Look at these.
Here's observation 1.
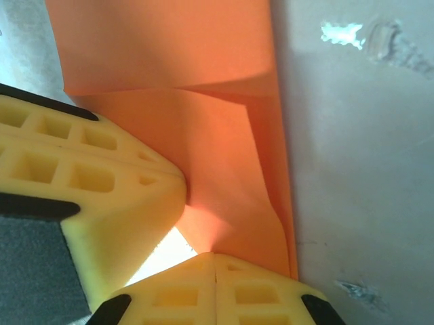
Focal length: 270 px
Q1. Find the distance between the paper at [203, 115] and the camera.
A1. roughly 6.7 centimeters

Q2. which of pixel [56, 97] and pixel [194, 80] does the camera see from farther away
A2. pixel [56, 97]

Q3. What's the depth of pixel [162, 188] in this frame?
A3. roughly 7.3 centimeters

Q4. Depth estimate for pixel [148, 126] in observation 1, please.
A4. roughly 8.0 centimeters

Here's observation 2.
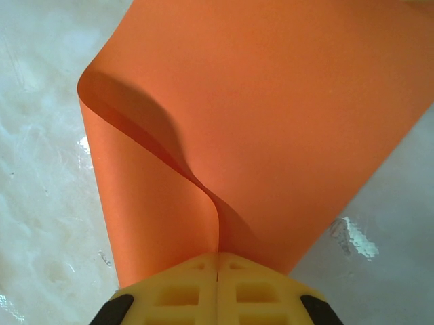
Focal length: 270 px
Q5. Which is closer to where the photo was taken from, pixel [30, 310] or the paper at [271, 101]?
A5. the paper at [271, 101]

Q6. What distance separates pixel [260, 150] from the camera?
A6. roughly 8.6 centimeters

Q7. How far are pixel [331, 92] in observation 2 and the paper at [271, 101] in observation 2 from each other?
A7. roughly 1.8 centimeters

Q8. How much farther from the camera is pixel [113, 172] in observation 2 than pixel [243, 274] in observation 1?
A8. 2.2 centimeters

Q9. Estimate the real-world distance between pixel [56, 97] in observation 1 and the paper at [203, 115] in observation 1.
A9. roughly 9.3 centimeters

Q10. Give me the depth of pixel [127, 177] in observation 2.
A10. roughly 9.4 centimeters

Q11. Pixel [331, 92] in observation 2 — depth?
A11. roughly 8.0 centimeters

